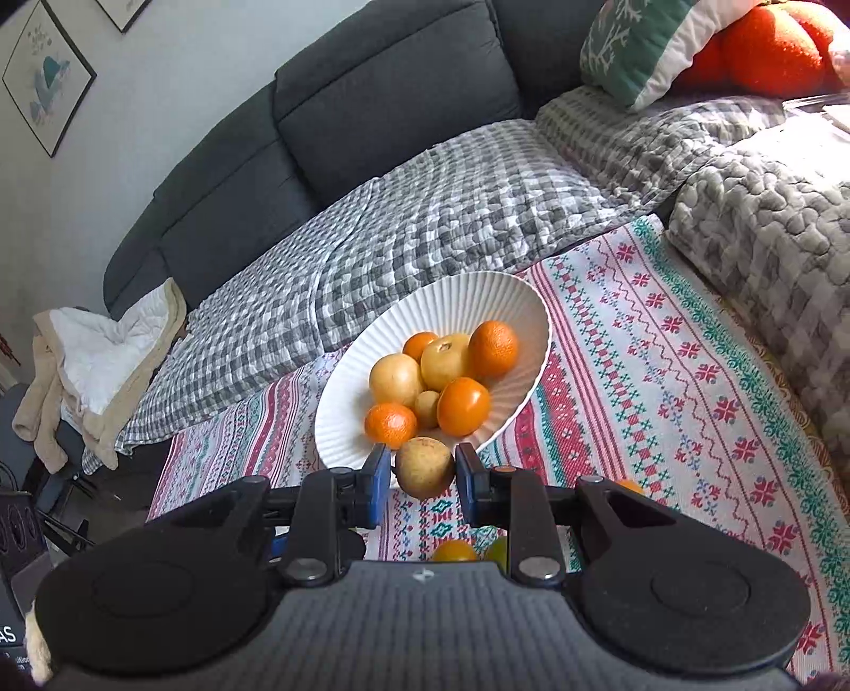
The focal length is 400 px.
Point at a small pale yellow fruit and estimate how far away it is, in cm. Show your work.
Location: (426, 402)
Endpoints: (424, 429), (427, 391)
Span in the image = √((427 − 424)² + (429 − 391)²) = 38 px
Physical span ≈ 2.8 cm
Depth = focal length × physical span / span in the image = 400 × 2.8 / 38 = 29.5 cm
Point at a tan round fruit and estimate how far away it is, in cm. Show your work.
Location: (393, 377)
Endpoints: (370, 375), (423, 383)
Span in the image = √((423 − 370)² + (383 − 375)²) = 54 px
Physical span ≈ 4.2 cm
Depth = focal length × physical span / span in the image = 400 × 4.2 / 54 = 31.1 cm
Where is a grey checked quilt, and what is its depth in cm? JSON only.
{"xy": [503, 195], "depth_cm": 39.9}
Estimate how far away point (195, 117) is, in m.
0.962
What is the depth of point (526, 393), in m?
0.231
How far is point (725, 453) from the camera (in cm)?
16.5
